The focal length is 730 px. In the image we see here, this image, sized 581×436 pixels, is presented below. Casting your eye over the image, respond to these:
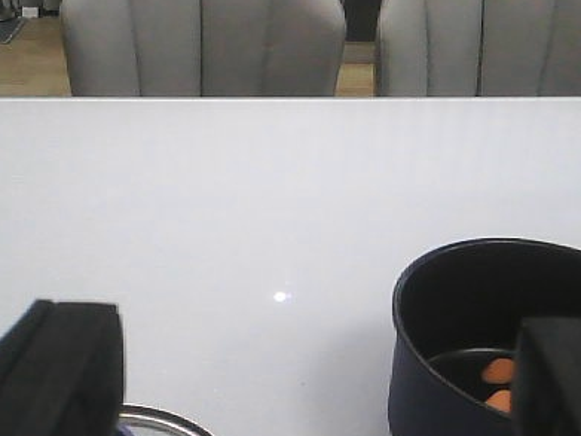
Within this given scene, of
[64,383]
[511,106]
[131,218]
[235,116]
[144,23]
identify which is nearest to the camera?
[64,383]

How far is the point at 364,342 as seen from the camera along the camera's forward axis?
19.49 inches

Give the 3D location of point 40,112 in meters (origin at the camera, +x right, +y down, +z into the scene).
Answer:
(-0.278, -0.118, 0.826)

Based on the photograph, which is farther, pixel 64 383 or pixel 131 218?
pixel 131 218

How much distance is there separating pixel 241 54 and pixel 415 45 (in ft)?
1.00

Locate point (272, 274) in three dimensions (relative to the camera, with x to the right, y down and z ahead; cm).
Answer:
(-1.4, 4.4, 56.6)

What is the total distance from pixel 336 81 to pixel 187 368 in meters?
0.87

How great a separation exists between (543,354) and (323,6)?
1.18 meters

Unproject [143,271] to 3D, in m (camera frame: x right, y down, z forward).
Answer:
(-0.112, 0.041, 0.565)

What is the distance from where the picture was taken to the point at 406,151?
78.2 cm

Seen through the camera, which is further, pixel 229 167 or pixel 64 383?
pixel 229 167

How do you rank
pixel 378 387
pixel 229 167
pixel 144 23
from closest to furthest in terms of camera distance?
1. pixel 378 387
2. pixel 229 167
3. pixel 144 23

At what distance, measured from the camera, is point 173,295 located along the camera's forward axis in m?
0.54

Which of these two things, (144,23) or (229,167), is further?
(144,23)

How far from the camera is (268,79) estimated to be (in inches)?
50.91

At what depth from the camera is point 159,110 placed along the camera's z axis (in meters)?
0.85

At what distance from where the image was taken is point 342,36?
122.4 cm

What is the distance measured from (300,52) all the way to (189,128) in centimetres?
49.3

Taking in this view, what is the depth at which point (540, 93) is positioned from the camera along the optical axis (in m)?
1.34

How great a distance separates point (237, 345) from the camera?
19.25 inches

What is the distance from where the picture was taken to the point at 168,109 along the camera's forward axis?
33.64 inches

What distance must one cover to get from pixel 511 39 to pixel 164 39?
63.0 centimetres

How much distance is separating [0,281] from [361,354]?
269 millimetres
